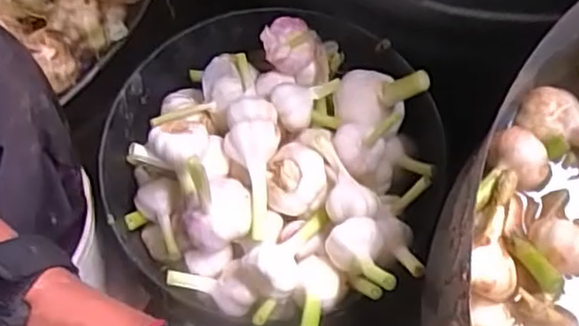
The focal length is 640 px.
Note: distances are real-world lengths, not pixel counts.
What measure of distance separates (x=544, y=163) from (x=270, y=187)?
211 mm

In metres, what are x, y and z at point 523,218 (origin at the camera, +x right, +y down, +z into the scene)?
(0.170, 0.040, 0.453)

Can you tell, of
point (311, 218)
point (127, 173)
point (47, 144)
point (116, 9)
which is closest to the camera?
point (47, 144)

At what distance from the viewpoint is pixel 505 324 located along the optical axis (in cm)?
43.3

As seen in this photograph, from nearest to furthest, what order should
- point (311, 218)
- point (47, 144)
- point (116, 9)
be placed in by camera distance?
point (47, 144)
point (311, 218)
point (116, 9)

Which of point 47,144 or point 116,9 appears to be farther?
point 116,9

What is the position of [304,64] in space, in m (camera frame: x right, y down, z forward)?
(0.014, -0.088, 0.583)

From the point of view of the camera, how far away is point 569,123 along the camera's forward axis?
0.479 m

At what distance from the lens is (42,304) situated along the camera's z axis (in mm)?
293

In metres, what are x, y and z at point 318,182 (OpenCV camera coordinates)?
(0.024, 0.016, 0.514)

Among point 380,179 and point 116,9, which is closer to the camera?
point 380,179

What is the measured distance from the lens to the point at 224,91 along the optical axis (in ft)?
1.842

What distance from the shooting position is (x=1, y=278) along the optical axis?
11.37 inches

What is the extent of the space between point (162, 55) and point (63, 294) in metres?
0.344

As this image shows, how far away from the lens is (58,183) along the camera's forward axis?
43.4cm

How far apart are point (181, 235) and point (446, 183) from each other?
0.731ft

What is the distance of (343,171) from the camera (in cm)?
52.1

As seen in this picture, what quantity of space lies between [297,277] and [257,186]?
7.9cm

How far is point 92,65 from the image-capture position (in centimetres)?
65.8

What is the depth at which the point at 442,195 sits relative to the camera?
510 mm

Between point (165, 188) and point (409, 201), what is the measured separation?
210 mm

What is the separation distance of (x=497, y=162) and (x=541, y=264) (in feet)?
0.259

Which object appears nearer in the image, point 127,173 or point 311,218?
point 311,218
